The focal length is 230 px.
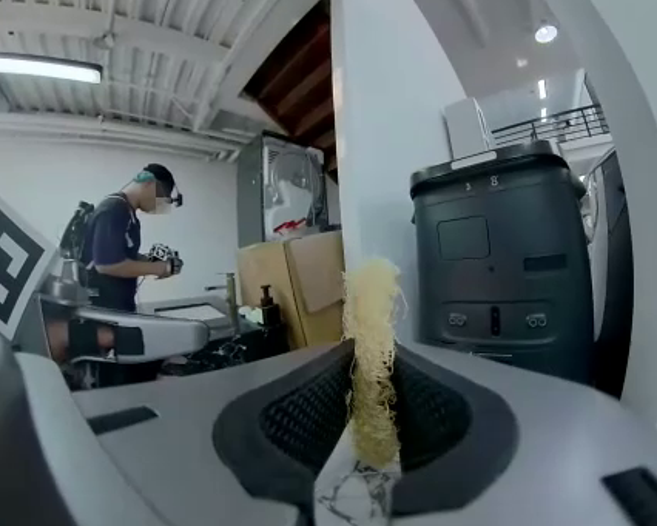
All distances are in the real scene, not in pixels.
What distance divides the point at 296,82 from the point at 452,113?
1.549 metres

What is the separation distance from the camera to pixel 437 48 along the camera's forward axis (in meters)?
1.897

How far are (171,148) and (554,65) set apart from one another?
634.5 centimetres

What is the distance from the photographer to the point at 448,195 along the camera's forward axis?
0.653 m

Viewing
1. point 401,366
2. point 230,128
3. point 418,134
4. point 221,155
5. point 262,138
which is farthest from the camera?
point 221,155

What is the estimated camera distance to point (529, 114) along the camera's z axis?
9.846 ft

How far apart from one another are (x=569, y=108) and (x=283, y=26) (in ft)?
17.249

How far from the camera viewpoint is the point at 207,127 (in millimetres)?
2575

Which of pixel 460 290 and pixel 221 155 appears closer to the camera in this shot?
pixel 460 290

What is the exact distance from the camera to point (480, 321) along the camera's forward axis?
1.984 ft

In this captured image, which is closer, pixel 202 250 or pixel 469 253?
pixel 469 253

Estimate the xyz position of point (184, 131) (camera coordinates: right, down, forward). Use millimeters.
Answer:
(-2176, -1803, 2874)

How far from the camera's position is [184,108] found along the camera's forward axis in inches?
96.92

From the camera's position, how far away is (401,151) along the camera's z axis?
108.6 centimetres

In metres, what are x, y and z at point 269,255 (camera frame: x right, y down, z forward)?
(-0.229, -0.027, 0.904)

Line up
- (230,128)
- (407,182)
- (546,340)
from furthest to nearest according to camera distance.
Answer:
(230,128)
(407,182)
(546,340)

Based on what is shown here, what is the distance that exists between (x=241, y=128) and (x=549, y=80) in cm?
525.2

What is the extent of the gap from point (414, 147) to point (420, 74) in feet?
2.892

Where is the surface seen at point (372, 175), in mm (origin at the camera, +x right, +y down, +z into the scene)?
(180, -369, 919)

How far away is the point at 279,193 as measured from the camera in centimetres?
172.2

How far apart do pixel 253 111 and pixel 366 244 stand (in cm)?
243.2

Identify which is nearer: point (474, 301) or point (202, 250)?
point (474, 301)

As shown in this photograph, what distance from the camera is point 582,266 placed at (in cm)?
40.6
